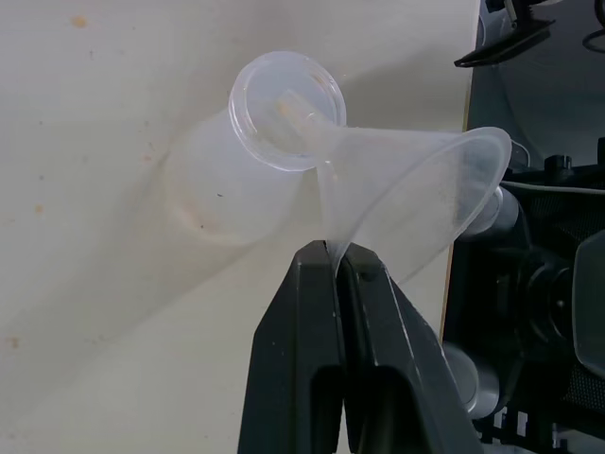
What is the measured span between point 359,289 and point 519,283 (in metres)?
0.461

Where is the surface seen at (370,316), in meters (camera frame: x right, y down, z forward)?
(0.012, 0.015, 0.064)

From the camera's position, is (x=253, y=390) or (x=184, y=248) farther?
(x=184, y=248)

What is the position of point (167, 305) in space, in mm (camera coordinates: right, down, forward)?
(-84, 50, 234)

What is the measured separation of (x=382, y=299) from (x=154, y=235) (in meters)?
0.202

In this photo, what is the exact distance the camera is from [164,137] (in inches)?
9.75

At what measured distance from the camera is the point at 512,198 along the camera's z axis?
0.520 metres

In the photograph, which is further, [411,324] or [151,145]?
[151,145]

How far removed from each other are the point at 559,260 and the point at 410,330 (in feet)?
1.578

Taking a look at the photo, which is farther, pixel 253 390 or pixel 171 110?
pixel 171 110

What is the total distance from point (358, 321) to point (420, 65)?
1.075 ft

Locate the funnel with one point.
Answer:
(416,203)

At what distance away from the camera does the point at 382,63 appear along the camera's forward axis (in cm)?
31.9

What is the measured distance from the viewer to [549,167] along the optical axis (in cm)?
69.8

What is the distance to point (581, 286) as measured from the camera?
1.175ft

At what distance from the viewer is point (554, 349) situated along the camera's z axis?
41.0cm

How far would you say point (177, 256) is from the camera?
241 millimetres

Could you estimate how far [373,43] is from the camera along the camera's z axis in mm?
318
